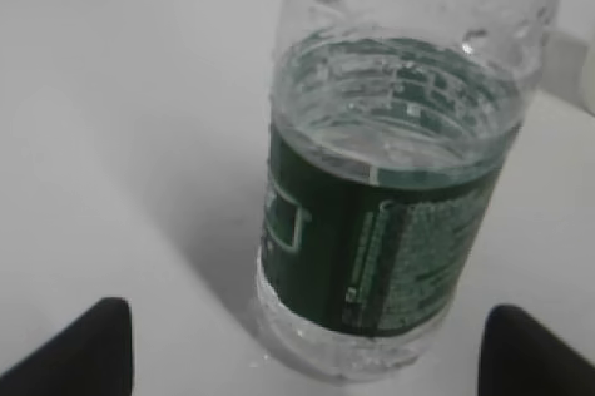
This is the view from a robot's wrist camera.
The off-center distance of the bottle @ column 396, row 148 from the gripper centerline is 1.7 cm to the right.
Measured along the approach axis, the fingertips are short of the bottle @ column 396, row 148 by 2.1 cm.
